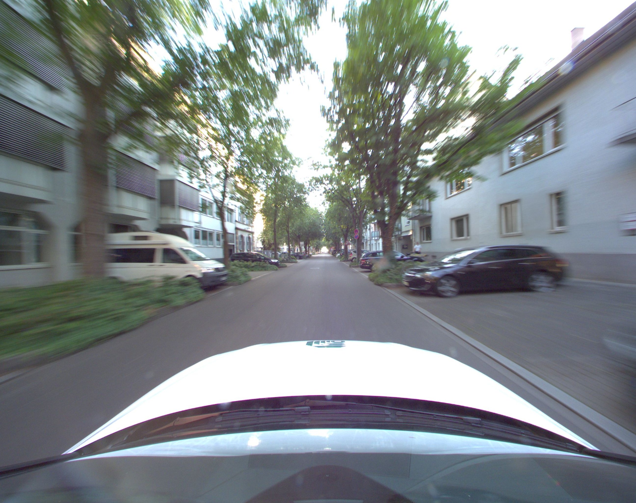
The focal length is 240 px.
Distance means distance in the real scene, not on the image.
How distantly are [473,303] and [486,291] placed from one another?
2.08 m

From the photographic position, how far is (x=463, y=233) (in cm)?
1585

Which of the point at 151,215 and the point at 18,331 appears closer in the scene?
the point at 18,331

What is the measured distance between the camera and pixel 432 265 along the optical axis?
7597 mm

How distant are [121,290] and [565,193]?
14835mm

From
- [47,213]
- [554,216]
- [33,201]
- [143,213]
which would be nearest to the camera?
[33,201]

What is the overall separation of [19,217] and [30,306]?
907cm

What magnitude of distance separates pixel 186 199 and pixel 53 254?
325 inches

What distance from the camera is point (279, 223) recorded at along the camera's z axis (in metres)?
35.1

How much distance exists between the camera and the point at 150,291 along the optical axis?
6.03 metres

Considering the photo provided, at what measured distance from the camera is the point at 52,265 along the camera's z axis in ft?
32.0

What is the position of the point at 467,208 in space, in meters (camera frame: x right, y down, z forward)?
(9.12, -2.55, 14.94)

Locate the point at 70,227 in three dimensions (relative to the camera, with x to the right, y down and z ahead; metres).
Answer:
(-10.81, -0.96, 10.22)

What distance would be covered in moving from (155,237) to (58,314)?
5.98 meters

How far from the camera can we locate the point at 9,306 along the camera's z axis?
4.16 metres

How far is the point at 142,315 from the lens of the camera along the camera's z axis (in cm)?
541

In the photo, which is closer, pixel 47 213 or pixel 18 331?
pixel 18 331

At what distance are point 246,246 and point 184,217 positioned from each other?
16344mm

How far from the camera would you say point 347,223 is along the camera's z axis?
30.1 meters

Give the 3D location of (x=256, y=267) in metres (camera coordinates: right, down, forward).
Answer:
(-5.55, 1.46, 20.08)

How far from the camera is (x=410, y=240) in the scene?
29595mm

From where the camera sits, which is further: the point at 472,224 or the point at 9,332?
the point at 472,224

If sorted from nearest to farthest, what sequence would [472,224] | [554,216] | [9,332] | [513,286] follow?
[9,332] < [513,286] < [554,216] < [472,224]
